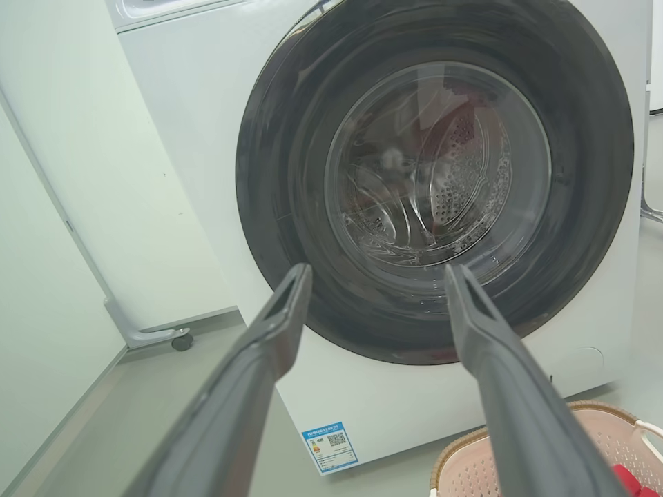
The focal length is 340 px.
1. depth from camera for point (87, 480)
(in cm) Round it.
Roughly 77 centimetres
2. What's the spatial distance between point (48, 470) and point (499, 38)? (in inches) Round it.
Roughly 46 inches
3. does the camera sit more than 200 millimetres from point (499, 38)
Yep
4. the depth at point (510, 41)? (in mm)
Roughly 343 millimetres
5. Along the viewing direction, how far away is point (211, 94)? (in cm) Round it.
Roughly 39 centimetres
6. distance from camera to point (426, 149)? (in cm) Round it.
Roughly 43 centimetres
